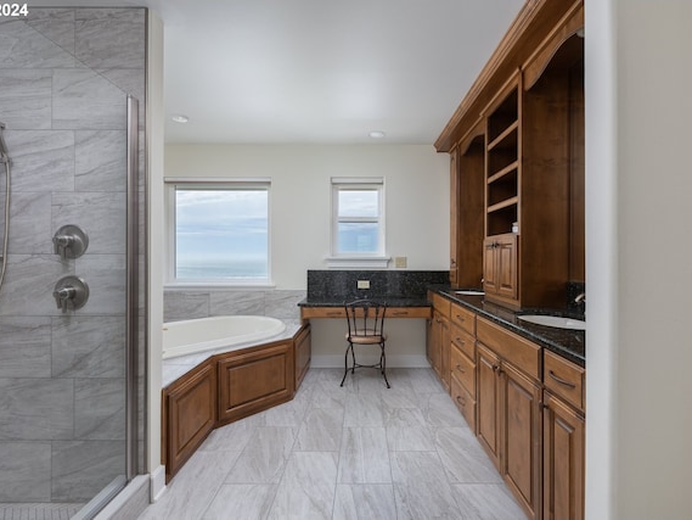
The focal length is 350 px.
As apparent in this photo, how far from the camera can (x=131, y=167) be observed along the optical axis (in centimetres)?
174

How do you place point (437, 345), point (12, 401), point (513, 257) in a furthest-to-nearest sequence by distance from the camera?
point (437, 345)
point (513, 257)
point (12, 401)

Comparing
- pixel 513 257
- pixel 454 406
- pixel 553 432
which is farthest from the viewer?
pixel 454 406

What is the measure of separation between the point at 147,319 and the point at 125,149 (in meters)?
0.83

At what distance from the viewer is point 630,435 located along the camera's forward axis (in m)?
0.79

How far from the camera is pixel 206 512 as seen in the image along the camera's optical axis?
167 centimetres

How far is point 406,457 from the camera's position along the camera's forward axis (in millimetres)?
2066

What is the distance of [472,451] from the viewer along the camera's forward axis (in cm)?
210

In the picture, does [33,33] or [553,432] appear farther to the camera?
[33,33]

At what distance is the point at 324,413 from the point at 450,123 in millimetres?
2714

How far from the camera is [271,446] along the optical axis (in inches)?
88.1

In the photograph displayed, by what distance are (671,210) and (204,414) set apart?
2.54 metres

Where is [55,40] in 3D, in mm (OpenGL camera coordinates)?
(-1402, 1060, -1757)

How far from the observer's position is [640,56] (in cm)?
79

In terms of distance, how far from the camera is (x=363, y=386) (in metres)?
3.28

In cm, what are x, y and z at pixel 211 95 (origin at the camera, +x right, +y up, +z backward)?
(-102, 125, -271)

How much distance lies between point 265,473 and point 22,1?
8.61ft

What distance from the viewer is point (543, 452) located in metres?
1.29

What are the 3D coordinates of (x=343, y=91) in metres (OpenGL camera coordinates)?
(-0.01, 1.25, -2.59)

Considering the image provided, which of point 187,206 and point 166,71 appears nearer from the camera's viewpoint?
point 166,71

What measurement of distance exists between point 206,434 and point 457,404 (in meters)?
1.79

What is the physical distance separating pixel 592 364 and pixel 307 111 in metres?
2.77
